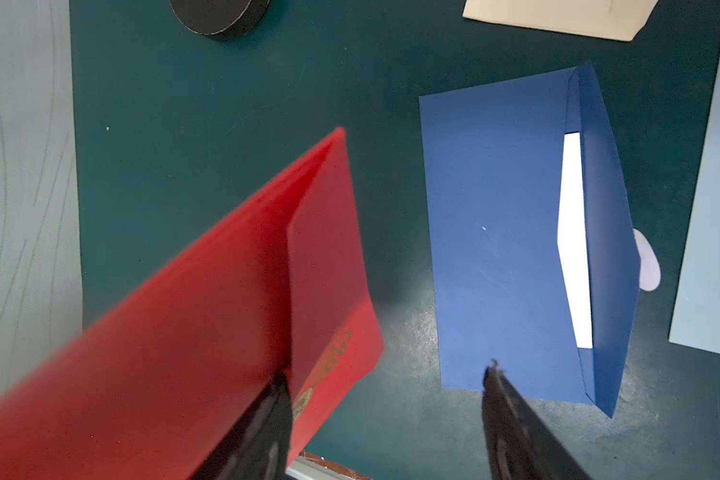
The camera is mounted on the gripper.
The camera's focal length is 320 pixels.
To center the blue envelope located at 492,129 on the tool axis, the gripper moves 8 centimeters to the right and 3 centimeters up.
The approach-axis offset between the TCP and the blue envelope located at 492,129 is 17 centimeters.
